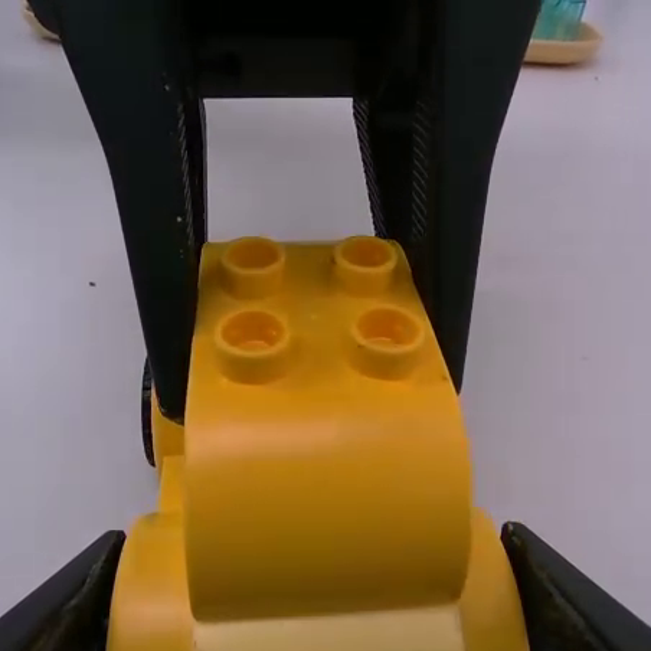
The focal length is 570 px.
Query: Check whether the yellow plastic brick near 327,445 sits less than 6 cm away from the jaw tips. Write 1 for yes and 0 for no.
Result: 1
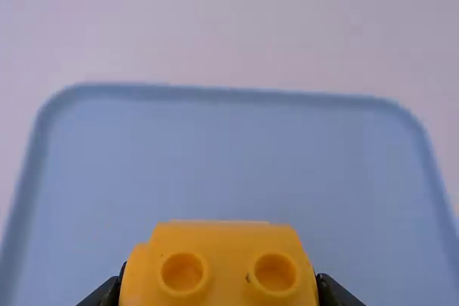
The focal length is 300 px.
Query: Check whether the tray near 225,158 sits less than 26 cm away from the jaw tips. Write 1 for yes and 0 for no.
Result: 1
